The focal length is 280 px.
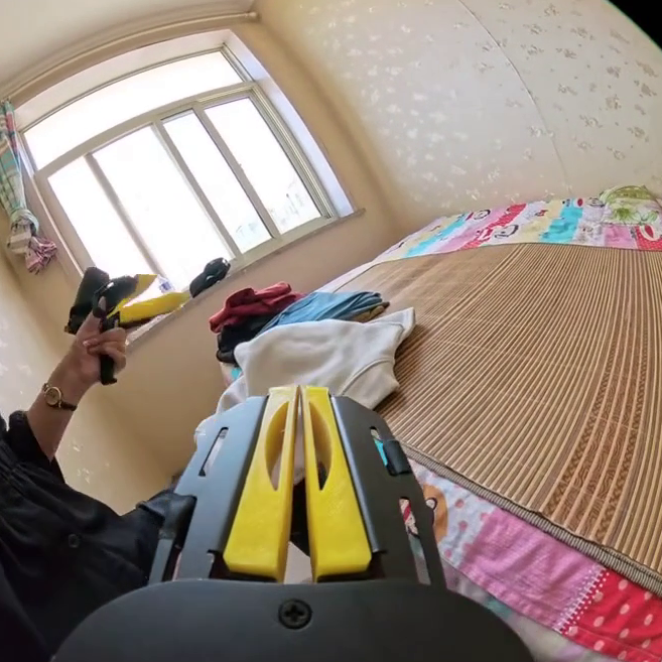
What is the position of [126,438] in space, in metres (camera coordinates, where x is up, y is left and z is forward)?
(-0.675, 1.399, 1.512)

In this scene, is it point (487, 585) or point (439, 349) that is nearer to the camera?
point (487, 585)

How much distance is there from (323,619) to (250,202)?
2348 mm

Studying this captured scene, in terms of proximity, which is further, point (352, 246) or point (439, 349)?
point (352, 246)

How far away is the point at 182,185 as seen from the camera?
1804 millimetres

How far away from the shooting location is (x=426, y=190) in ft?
6.553

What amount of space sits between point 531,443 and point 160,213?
89.28 inches

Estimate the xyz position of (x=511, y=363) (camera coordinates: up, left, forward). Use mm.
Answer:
(-38, -296, 417)

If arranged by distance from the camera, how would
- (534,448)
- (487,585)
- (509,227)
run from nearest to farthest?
(487,585) → (534,448) → (509,227)

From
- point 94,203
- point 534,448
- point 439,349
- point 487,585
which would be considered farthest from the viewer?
point 94,203

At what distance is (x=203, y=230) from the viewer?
189.3cm

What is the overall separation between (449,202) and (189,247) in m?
1.848

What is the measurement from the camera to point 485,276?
771 millimetres

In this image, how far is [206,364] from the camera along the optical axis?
6.093 feet

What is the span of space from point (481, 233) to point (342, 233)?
1.186 meters

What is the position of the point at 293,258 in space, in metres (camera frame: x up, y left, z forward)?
(0.536, 0.262, 2.071)

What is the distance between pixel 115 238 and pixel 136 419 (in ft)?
4.281

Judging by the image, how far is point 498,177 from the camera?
59.91 inches

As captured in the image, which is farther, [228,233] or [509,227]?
[228,233]

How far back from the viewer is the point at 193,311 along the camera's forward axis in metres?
1.805

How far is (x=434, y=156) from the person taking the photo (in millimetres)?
1793

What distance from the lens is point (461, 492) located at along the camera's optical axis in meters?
0.259

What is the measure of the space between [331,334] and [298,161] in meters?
2.178
